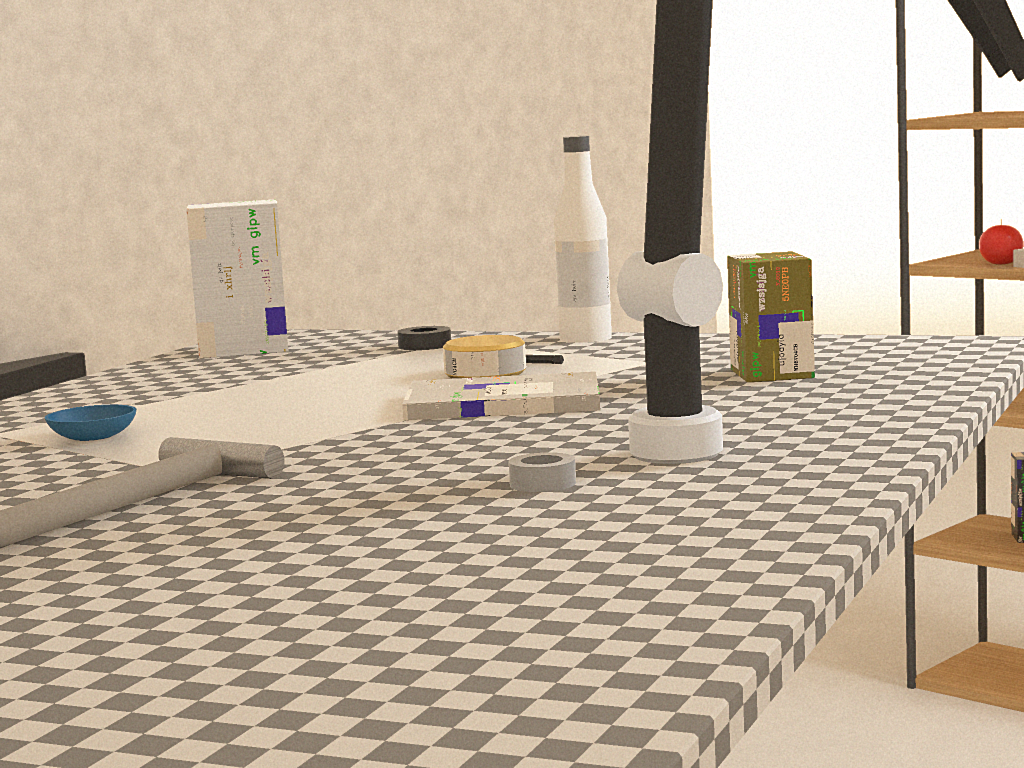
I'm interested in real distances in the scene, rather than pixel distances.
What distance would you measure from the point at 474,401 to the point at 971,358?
0.523 metres

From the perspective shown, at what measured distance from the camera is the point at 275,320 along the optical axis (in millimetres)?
2101

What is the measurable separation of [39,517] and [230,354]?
2.698 feet

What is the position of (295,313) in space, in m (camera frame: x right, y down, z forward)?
(-0.673, -0.219, 5.635)

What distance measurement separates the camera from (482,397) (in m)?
1.665

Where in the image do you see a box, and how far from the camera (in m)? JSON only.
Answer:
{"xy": [237, 278], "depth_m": 2.087}

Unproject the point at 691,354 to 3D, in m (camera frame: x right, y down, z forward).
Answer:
(0.141, -0.023, 1.423)

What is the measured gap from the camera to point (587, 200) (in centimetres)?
204.1

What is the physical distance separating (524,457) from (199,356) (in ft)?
2.645

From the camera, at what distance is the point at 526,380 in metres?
1.741

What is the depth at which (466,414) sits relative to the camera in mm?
1654

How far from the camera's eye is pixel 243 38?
212.80 inches

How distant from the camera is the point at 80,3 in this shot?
4994 mm

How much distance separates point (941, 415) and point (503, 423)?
38.1 cm

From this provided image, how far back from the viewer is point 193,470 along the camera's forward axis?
1426 mm

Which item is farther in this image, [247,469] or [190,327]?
[190,327]

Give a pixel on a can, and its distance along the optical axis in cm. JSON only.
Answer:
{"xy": [484, 356], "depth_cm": 183.6}

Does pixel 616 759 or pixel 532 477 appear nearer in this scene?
pixel 616 759

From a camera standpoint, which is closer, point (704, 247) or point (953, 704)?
point (953, 704)
